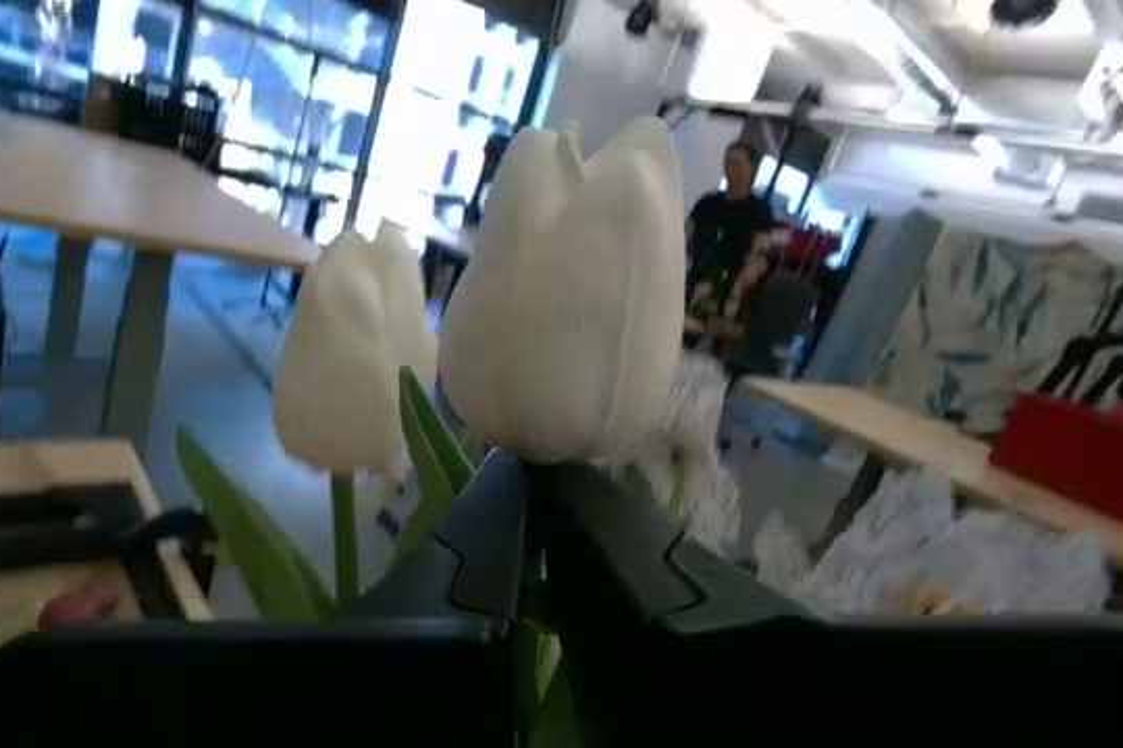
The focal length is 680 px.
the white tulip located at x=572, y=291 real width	3.3 centimeters.
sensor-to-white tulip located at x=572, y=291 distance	9.4 centimeters.
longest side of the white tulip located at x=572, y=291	4.9 centimeters.
